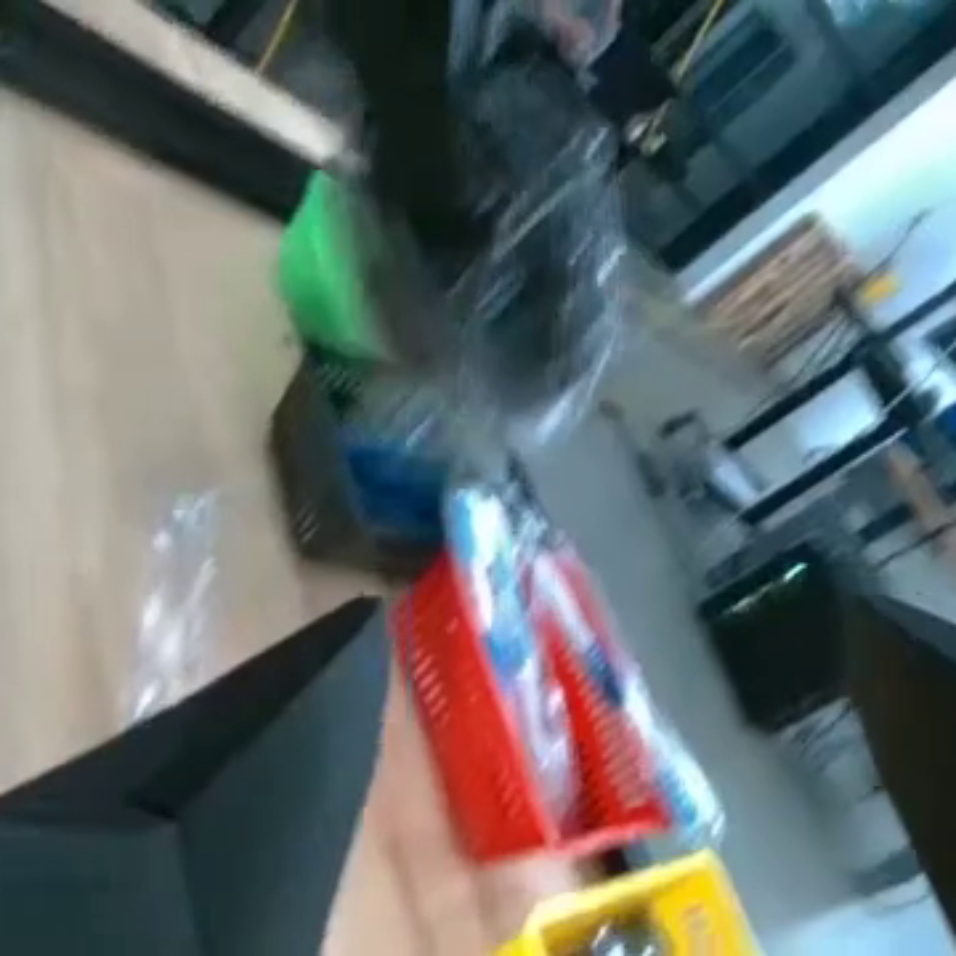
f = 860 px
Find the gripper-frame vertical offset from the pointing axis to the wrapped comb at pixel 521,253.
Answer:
Move the gripper 3.2cm up.
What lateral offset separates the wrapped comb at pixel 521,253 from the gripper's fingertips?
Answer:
Around 1.8cm left.
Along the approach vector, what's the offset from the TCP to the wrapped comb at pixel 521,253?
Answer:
13.2cm or so.
